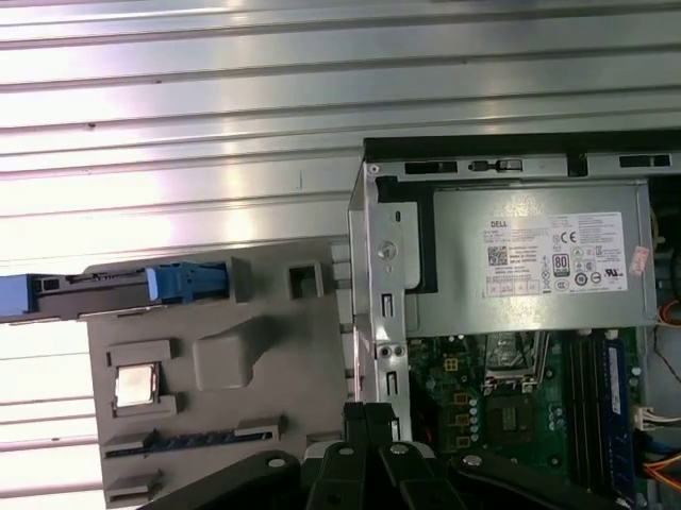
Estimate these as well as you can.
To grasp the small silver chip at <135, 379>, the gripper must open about 3.4 cm.
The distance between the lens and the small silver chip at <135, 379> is 35.5 cm.
